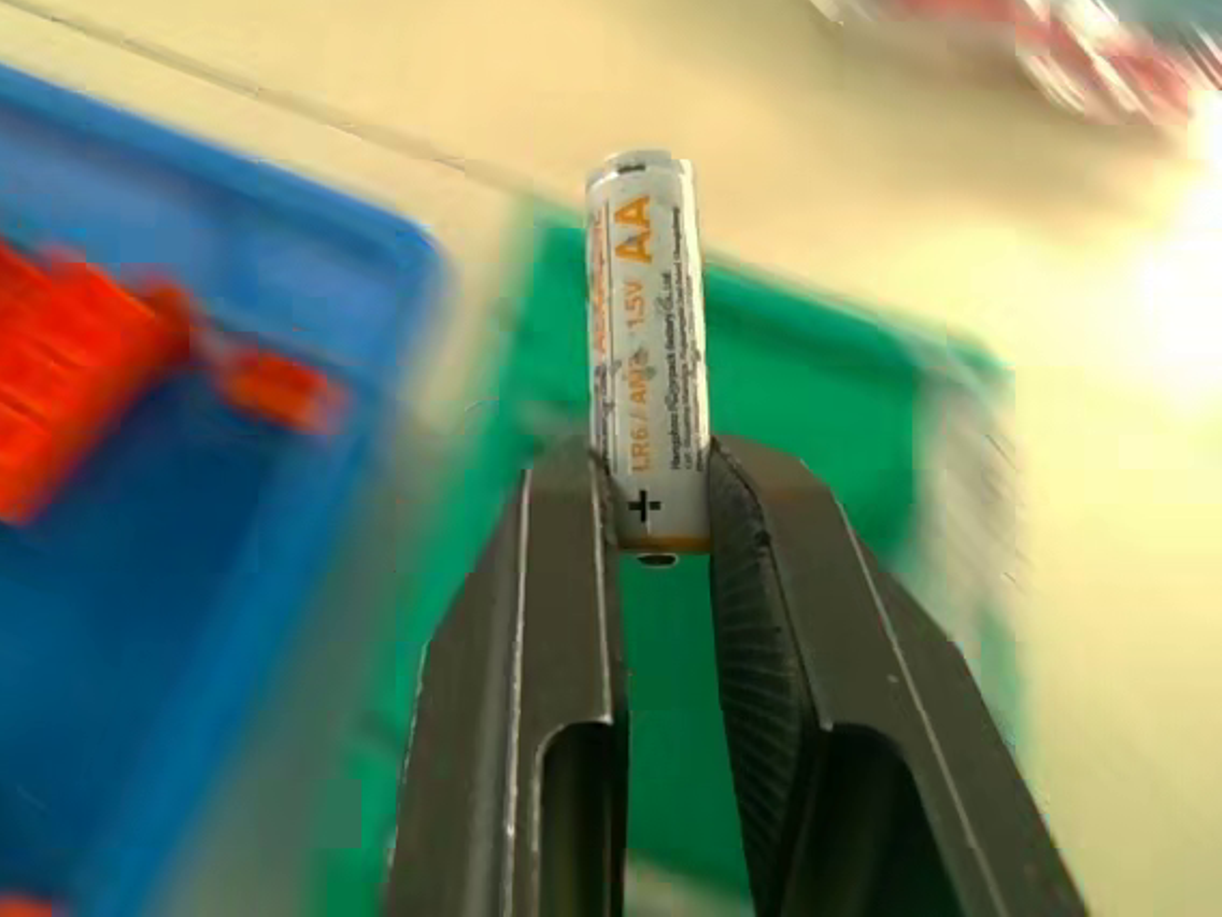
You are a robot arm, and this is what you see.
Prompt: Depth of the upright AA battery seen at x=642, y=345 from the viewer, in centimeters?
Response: Approximately 9.8 centimeters

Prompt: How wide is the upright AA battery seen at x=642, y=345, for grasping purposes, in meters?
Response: Approximately 0.013 meters

